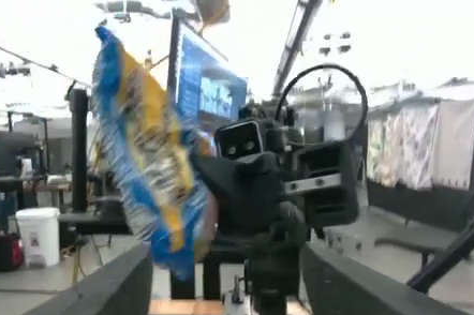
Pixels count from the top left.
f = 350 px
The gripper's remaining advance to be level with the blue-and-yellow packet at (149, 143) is 11 cm.
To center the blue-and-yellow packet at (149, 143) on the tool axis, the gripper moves 4 cm left and 1 cm up.
